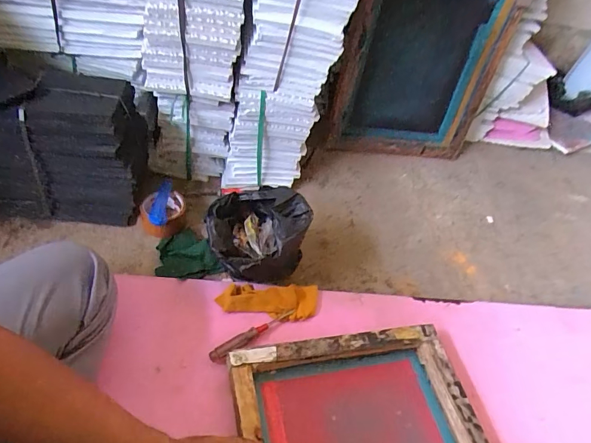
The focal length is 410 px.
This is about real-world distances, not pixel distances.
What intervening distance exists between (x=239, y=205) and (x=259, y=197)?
38 mm

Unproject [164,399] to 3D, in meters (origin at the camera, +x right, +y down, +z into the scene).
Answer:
(-0.198, 0.269, 0.586)

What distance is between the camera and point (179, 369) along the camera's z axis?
24.26 inches

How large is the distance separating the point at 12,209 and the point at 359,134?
2.585 ft

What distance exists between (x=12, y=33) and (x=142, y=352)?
60.6 centimetres

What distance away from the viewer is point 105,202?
2.433 feet

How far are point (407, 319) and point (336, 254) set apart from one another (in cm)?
18.8

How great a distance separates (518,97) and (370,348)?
764 mm

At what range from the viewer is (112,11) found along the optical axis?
0.685m

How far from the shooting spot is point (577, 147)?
1.166 metres

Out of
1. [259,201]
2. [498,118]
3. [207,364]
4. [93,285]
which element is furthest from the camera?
[498,118]

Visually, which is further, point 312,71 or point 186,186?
point 186,186

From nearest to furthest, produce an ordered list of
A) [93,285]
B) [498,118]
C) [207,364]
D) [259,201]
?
[93,285] → [207,364] → [259,201] → [498,118]

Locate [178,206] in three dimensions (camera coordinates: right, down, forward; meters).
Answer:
(-0.240, -0.031, 0.811)

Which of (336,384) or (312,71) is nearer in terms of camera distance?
(336,384)

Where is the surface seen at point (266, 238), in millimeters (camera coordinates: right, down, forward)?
(-54, 32, 733)

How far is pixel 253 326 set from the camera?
671mm

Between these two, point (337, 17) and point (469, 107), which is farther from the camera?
point (469, 107)

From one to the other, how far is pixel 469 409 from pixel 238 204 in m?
0.492

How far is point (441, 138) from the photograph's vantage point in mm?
1057

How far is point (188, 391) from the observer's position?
1.971ft

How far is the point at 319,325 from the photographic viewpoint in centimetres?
72.2

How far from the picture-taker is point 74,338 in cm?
48.8
